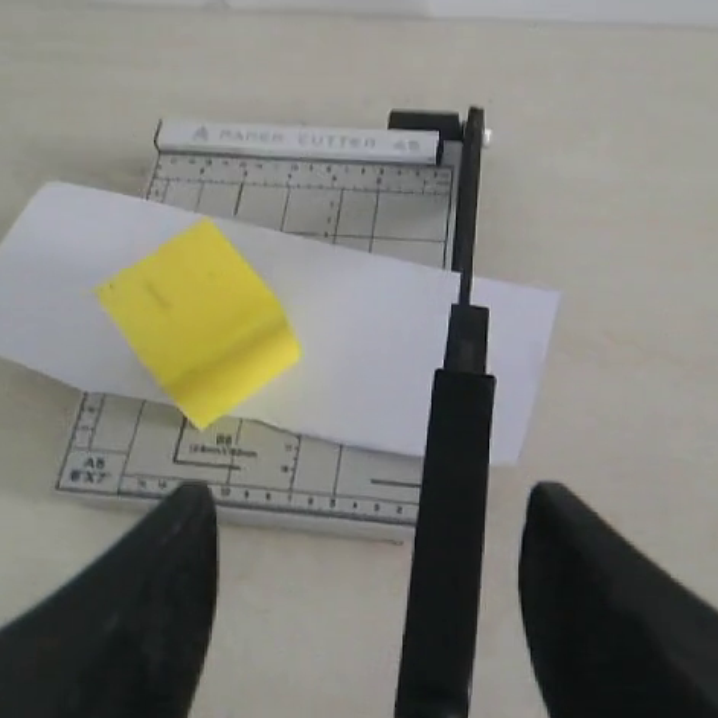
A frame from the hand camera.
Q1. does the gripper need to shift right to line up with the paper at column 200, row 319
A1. No

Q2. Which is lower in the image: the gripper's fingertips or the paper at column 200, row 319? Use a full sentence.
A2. In the image, the gripper's fingertips appear lower than the paper at column 200, row 319.

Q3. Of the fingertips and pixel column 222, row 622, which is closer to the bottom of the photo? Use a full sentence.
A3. Pixel column 222, row 622 is nearer the bottom of the photo than the fingertips.

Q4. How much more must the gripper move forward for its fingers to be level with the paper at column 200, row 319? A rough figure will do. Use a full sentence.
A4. Looking down the gripper's axis, the fingertips are behind the paper at column 200, row 319 by 208 mm.

